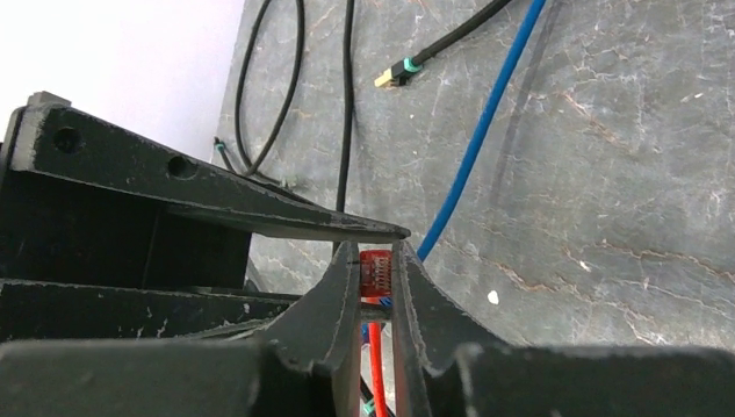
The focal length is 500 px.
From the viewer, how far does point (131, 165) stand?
0.508 ft

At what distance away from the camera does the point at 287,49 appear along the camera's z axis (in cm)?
55.7

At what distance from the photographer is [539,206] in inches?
9.19

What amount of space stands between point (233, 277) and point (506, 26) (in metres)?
0.19

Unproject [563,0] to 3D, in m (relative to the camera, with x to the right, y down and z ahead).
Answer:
(0.094, -0.100, 0.233)

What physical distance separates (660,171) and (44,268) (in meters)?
0.21

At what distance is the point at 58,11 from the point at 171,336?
2.369 feet

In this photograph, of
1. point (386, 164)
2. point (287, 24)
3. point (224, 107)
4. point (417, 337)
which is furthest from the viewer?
point (224, 107)

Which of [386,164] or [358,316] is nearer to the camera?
[358,316]

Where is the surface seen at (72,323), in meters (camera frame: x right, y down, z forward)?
(-0.082, 0.032, 0.143)

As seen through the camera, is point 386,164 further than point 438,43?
Yes

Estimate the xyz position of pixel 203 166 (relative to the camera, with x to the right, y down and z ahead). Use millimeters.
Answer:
(-53, -14, 165)

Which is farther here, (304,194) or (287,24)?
(287,24)

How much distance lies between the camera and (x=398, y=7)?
1.187 feet

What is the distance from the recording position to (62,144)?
0.481ft

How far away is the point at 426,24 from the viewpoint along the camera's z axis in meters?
0.33

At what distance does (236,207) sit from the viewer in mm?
165

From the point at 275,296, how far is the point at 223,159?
55.4 cm

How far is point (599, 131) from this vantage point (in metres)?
0.21

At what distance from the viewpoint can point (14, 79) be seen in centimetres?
69.9

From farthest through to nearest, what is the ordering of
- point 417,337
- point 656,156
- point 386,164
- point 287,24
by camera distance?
point 287,24, point 386,164, point 656,156, point 417,337

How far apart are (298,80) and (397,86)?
19.4cm

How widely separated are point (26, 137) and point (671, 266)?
214 mm
